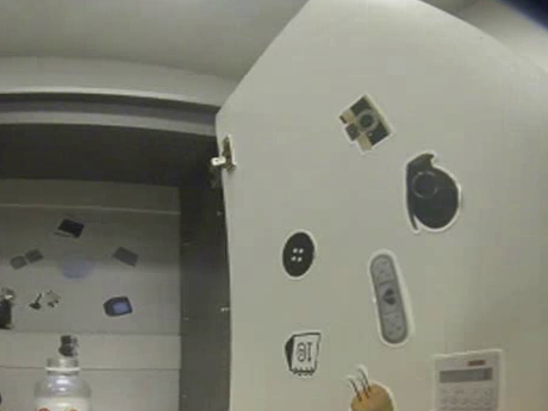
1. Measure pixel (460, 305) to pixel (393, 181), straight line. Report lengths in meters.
0.093
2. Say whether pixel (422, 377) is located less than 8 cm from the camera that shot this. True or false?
false
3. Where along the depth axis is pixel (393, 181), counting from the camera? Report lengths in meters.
0.231
